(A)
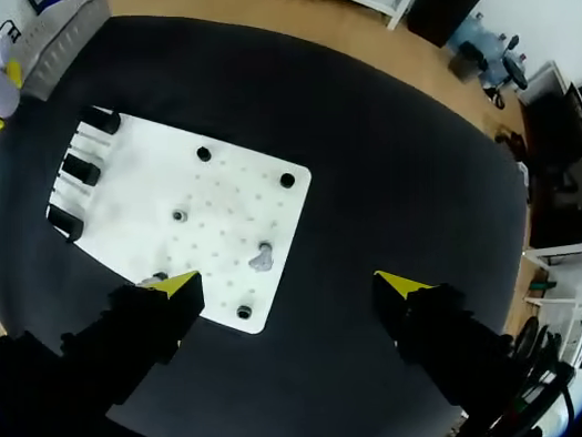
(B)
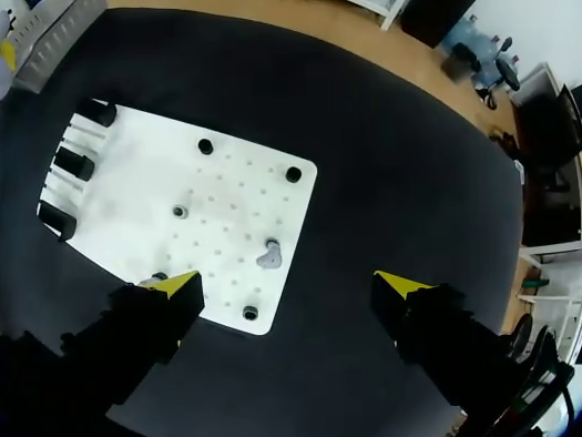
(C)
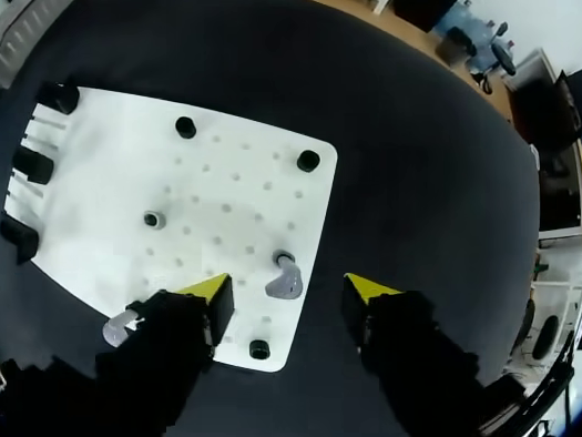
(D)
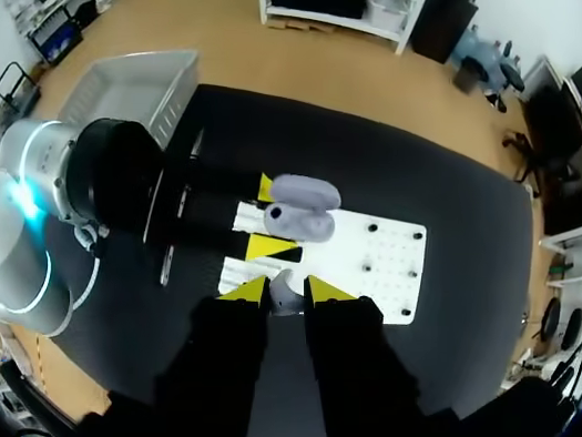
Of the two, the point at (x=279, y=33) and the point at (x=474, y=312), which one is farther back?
The point at (x=279, y=33)
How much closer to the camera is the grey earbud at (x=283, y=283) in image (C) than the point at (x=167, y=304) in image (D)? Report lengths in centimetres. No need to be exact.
20 centimeters
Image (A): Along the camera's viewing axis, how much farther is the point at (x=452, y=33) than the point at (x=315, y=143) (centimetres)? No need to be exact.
82 centimeters
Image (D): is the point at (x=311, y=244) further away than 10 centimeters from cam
Yes
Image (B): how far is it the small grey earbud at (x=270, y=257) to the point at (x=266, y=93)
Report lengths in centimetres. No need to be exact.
16 centimeters
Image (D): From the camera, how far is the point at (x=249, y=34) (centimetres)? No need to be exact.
139 centimeters
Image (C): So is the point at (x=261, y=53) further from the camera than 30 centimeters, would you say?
No
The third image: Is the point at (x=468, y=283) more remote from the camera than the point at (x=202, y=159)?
Yes
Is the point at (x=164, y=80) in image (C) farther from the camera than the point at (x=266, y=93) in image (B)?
No
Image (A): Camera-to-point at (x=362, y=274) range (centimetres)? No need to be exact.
21 centimeters
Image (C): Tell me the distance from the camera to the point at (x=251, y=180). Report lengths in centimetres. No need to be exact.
14 centimeters
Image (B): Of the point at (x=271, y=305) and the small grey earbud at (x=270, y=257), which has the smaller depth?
The small grey earbud at (x=270, y=257)
